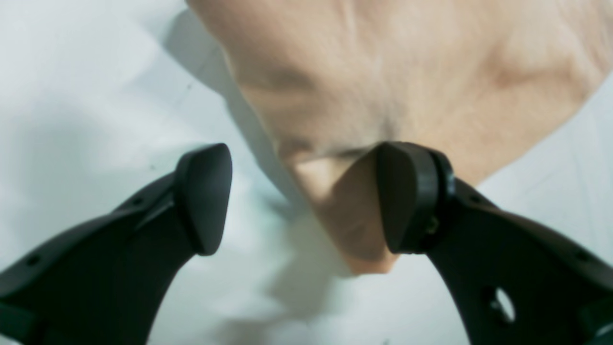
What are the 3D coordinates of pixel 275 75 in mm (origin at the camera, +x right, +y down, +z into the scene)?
(-14, -40, 104)

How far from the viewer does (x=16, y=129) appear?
116mm

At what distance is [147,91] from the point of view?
11.6 centimetres

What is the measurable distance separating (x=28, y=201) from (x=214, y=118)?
0.314 ft

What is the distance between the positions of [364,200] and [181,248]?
70 millimetres

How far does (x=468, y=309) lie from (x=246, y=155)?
0.100 m

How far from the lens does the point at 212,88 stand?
0.117 metres

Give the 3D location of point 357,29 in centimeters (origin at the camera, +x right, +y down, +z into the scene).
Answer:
(1.9, -5.9, 10.5)

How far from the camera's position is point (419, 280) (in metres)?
0.133

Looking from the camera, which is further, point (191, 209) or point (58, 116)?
point (58, 116)

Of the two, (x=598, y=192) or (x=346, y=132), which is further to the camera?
(x=598, y=192)

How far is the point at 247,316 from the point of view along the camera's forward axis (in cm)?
12.8

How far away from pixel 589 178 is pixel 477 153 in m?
0.079

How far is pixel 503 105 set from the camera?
0.128m

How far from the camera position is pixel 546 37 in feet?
0.392

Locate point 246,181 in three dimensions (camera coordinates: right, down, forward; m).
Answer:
(-0.030, 0.003, 0.122)

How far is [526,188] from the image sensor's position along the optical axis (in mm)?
137

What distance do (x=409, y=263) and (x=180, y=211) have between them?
109 mm

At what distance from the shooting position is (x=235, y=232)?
0.124 m

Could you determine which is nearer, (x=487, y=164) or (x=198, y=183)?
(x=198, y=183)
